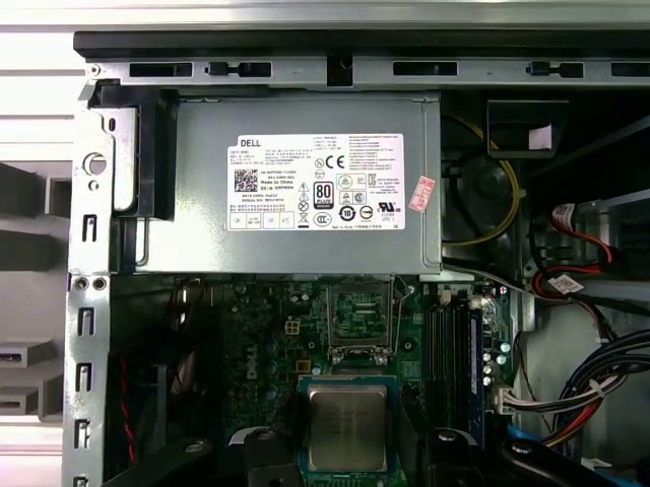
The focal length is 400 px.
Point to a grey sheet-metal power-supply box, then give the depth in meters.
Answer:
(305, 123), 0.177 meters

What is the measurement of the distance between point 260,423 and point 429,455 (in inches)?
9.31

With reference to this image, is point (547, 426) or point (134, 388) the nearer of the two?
point (134, 388)

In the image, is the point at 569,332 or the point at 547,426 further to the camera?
the point at 569,332

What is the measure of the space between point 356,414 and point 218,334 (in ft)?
0.433

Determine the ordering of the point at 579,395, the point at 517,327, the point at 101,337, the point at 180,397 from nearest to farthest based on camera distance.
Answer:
the point at 101,337
the point at 180,397
the point at 579,395
the point at 517,327

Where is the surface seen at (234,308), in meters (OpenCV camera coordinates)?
(-0.070, 0.047, 0.313)

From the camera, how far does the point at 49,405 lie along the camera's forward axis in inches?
11.35

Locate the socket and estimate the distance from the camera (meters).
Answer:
[358,321], 0.313 meters

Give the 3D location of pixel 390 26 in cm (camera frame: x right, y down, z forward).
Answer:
(2.8, -9.4, 16.9)

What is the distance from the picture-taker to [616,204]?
0.221 m

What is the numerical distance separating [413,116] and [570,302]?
240mm

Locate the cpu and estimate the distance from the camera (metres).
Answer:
[348, 427], 0.152 metres

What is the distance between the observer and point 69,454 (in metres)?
0.157

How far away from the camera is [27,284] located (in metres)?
0.329

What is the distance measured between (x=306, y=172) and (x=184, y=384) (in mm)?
136

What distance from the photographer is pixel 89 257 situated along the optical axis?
16.2 cm

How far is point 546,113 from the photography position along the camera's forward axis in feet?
0.581

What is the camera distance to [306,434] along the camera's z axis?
151 millimetres

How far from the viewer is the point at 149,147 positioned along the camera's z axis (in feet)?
0.547
